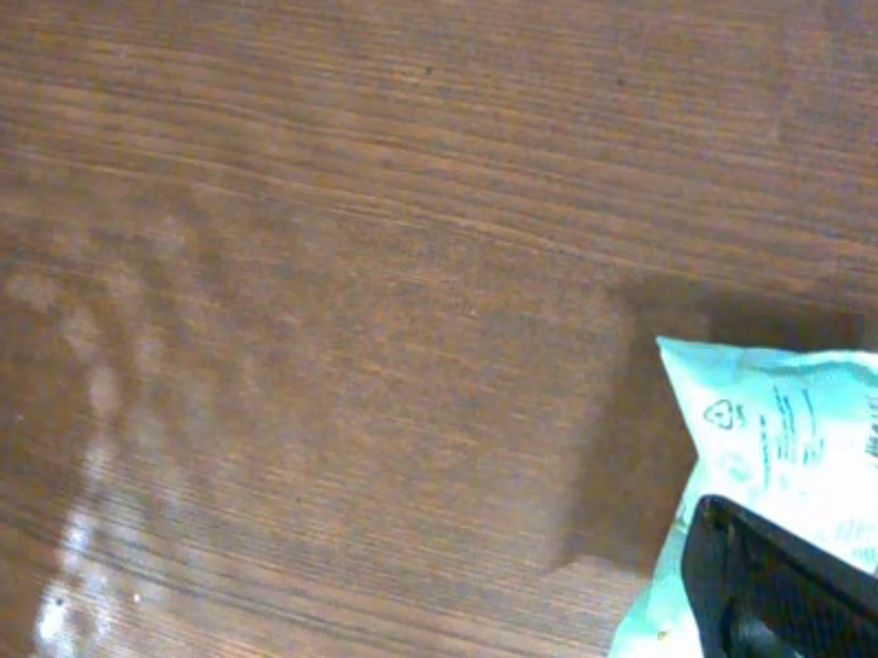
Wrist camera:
- TCP to the white pouch along tool axis: 9.8 cm
- lateral gap to the white pouch: 14.1 cm right
